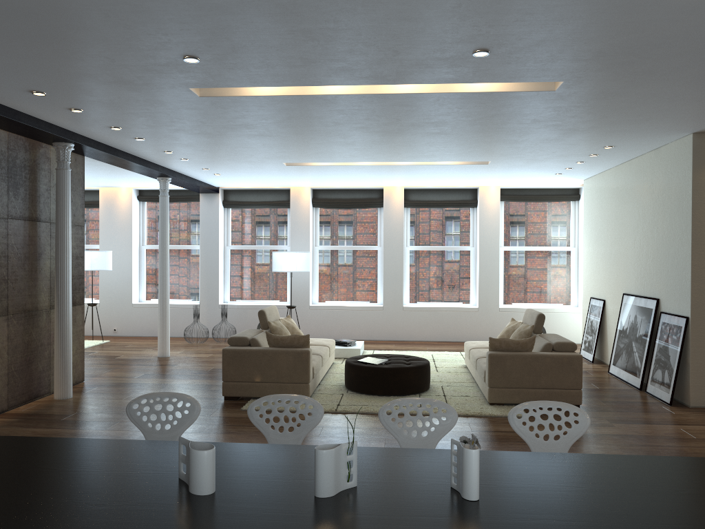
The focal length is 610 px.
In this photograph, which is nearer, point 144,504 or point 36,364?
point 144,504

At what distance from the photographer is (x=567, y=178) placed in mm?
10393

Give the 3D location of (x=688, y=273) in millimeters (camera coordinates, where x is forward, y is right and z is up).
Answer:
(6719, 3701, -102)

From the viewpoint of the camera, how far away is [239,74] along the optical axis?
4628 millimetres

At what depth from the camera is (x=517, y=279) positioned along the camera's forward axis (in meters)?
12.1

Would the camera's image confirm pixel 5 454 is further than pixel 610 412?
No

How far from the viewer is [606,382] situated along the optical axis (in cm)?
800

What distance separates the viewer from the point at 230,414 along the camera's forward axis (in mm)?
6279

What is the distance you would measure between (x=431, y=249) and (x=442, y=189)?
1207mm

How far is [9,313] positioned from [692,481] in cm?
632

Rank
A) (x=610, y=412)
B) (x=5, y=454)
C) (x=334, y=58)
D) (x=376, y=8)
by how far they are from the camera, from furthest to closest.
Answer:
(x=610, y=412) → (x=334, y=58) → (x=376, y=8) → (x=5, y=454)

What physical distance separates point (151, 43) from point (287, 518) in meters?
3.17

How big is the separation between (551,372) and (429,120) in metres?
2.97

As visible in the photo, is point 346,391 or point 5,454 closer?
point 5,454

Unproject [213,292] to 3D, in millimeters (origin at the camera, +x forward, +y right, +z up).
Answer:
(12220, -2790, -558)

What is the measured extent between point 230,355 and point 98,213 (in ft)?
24.3

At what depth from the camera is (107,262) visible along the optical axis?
37.3ft

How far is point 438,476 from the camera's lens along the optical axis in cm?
247

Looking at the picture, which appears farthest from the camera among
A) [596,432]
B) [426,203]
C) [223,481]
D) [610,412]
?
[426,203]

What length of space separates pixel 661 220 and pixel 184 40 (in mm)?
6053

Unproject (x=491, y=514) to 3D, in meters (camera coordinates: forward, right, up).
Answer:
(2.10, 0.48, -0.86)

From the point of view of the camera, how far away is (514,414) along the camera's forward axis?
10.8ft

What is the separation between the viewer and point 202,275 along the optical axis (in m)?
12.2
